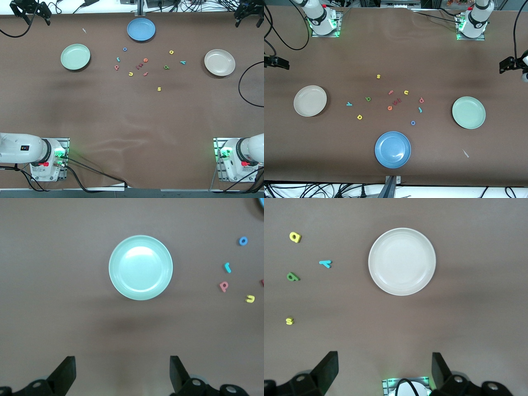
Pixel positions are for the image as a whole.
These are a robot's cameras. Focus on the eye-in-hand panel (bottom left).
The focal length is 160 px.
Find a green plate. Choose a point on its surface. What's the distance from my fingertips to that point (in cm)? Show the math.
Where the fingertips would meet: pixel (123, 359), depth ≈ 16.4 cm
Green plate: pixel (140, 267), depth ≈ 51.3 cm
Forward = object depth - fingertip depth = 51.3 - 16.4 = 34.9 cm
Right of the fingertips ≈ 3.5 cm
Down from the fingertips ≈ -16.2 cm
Distance = sqrt(forward^2 + right^2 + down^2) = sqrt(34.9^2 + 3.5^2 + (-16.2)^2) = 38.6 cm
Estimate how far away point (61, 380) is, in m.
0.12
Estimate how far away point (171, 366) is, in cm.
14.6
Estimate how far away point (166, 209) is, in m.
0.48
